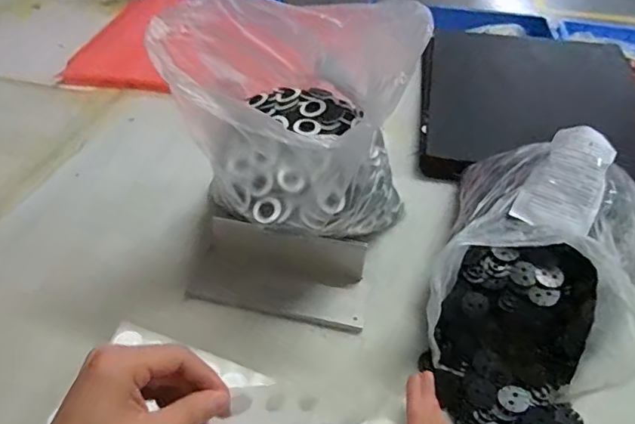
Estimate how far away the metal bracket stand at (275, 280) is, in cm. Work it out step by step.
Endpoints: (198, 260), (365, 296)
Actual size ≈ 19.3 cm
Size in the image = sqrt((365 - 198)^2 + (296 - 260)^2) = 171 px
Focal length ≈ 490 px
Distance = focal length * actual size / size in the image = 490 * 19.3 / 171 = 55.3 cm
